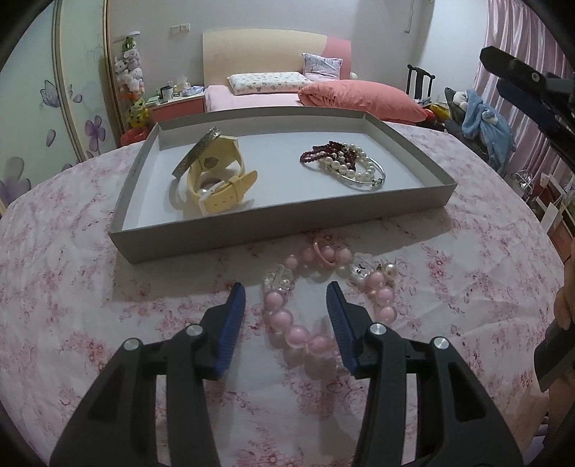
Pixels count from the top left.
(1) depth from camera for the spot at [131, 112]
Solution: 130.0 centimeters
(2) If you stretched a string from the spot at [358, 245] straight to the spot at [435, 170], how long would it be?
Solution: 15.8 centimeters
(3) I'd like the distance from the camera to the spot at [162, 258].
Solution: 14.2 centimeters
